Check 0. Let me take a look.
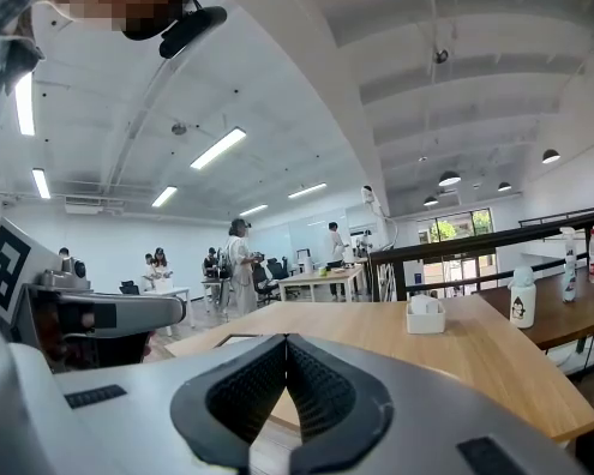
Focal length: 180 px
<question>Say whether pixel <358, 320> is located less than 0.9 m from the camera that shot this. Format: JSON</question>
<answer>{"value": true}</answer>
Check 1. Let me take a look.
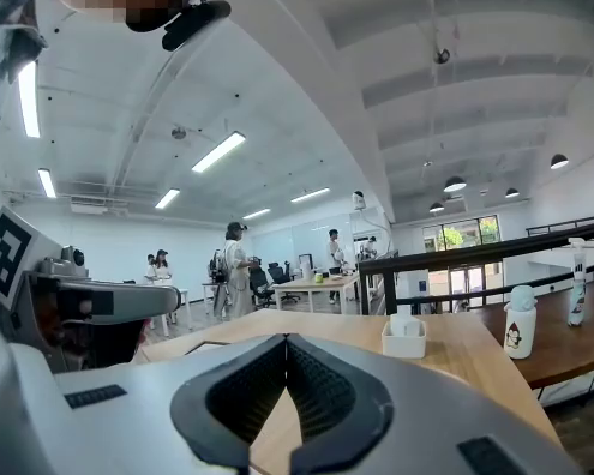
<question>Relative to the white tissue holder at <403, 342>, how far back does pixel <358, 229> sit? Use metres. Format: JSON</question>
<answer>{"value_m": 5.06}</answer>
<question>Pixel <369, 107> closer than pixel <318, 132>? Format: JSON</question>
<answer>{"value": true}</answer>
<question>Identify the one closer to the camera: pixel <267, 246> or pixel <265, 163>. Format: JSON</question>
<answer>{"value": "pixel <265, 163>"}</answer>
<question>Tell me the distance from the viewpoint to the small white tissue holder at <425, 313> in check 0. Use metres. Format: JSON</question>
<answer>{"value_m": 0.50}</answer>
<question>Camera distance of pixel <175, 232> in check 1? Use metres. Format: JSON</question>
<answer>{"value_m": 5.26}</answer>
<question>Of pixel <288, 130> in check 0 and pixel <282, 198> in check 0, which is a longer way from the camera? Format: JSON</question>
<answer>{"value": "pixel <282, 198> in check 0"}</answer>
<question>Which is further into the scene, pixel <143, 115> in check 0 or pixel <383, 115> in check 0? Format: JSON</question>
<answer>{"value": "pixel <383, 115> in check 0"}</answer>
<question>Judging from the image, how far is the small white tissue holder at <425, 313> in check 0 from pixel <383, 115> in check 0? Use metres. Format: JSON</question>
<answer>{"value_m": 4.24}</answer>
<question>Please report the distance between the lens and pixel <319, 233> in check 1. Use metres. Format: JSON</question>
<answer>{"value_m": 5.62}</answer>
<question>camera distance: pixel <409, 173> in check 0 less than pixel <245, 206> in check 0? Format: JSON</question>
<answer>{"value": true}</answer>
